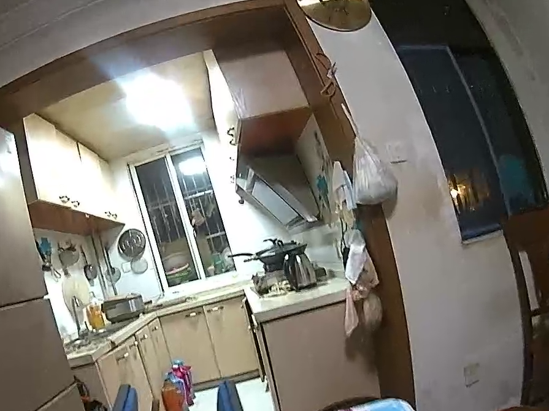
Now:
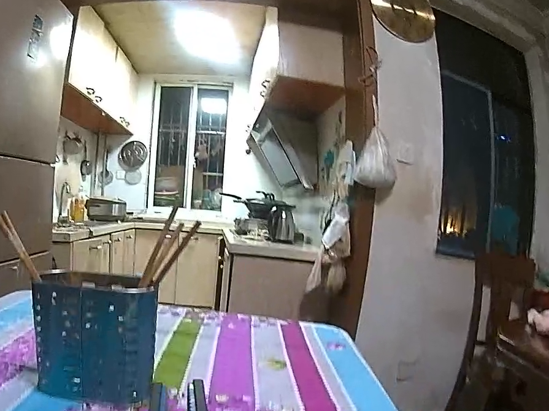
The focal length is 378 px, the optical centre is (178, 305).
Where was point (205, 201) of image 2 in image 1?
[217, 265]
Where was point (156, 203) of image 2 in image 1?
[171, 284]
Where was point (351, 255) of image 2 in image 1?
[381, 282]
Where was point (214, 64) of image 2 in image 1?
[176, 127]
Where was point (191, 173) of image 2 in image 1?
[194, 242]
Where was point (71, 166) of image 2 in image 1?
[74, 276]
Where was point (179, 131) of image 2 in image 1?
[168, 204]
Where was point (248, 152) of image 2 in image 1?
[242, 202]
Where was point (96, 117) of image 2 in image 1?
[82, 220]
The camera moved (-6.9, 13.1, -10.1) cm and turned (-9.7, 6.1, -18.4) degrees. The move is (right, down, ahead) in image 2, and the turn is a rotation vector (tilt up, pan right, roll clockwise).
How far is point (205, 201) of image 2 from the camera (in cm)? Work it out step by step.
In image 1: (217, 265)
Lens distortion: small
Corrected for the turn = (217, 265) rotated by (9.7, -6.1, 18.4) degrees = (199, 209)
Disparity in y = 209 - 201 = 8 px, too small to triangulate
Depth by eye ~ 367.5 cm
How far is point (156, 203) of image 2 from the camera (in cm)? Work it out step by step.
In image 1: (171, 284)
Lens distortion: small
Corrected for the turn = (171, 284) rotated by (9.7, -6.1, 18.4) degrees = (148, 212)
Disparity in y = 212 - 203 = 9 px, too small to triangulate
Depth by eye ~ 372.1 cm
